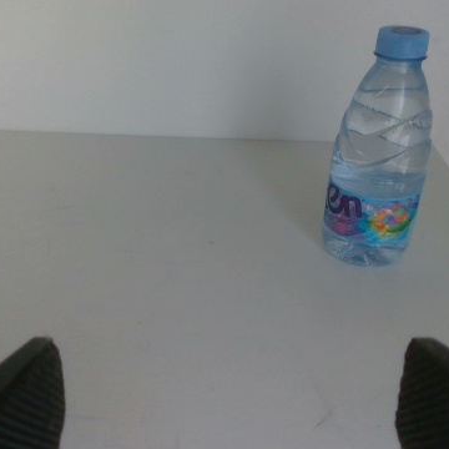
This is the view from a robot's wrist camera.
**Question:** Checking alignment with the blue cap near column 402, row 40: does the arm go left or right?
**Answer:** The answer is right.

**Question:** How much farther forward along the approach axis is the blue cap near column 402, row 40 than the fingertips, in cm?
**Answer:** 26.2 cm or so.

